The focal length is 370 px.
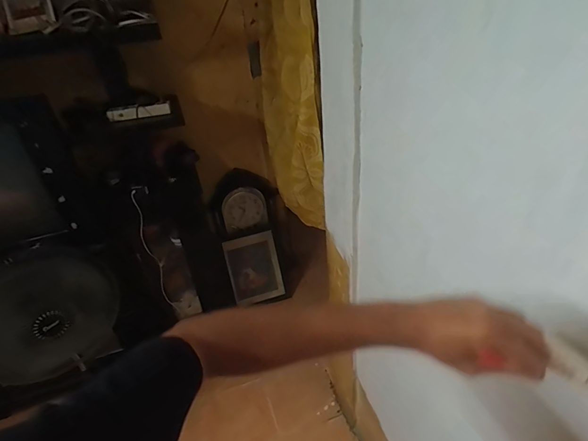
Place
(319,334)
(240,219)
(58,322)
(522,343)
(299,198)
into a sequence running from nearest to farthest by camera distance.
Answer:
(522,343)
(319,334)
(58,322)
(299,198)
(240,219)

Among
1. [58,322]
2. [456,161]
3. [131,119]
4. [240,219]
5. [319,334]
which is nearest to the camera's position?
[319,334]

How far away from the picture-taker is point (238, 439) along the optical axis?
1.54 m

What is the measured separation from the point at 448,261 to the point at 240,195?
1.46 meters

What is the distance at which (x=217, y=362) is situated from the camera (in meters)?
0.42

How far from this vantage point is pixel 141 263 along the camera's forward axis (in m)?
1.64

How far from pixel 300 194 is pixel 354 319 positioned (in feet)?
3.70

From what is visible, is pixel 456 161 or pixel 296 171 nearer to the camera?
pixel 456 161

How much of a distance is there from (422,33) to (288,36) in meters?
0.86

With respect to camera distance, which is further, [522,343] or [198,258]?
[198,258]

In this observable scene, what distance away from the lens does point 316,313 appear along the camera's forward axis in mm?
415

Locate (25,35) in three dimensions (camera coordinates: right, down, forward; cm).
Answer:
(-81.6, -56.1, 111.7)

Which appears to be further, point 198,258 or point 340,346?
point 198,258

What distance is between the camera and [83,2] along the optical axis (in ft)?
3.65

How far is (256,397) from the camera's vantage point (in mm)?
1662

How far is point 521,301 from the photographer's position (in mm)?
491

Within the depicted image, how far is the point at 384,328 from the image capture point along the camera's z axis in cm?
39.3

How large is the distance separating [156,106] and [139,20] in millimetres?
277

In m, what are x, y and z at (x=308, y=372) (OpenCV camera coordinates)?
(0.067, 0.711, 1.719)

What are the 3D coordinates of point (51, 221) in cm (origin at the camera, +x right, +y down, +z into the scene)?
(-86.7, 0.3, 131.4)

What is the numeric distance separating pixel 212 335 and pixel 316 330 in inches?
4.70

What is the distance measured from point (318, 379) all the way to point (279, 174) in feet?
3.13

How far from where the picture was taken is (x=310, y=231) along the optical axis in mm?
2186
